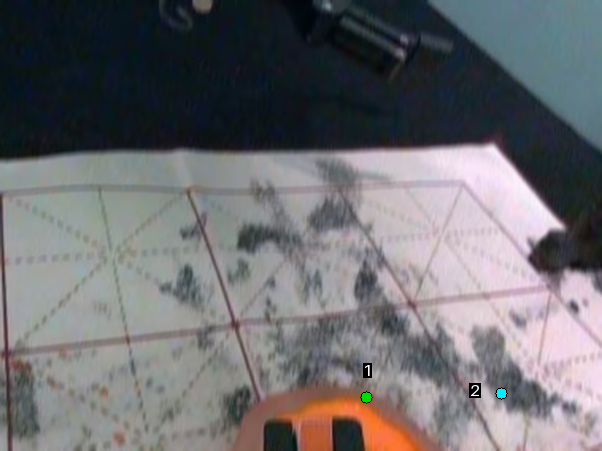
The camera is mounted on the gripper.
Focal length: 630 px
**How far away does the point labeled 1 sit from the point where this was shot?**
0.259 meters

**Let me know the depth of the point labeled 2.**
0.298 meters

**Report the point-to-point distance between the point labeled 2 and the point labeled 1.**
0.079 meters

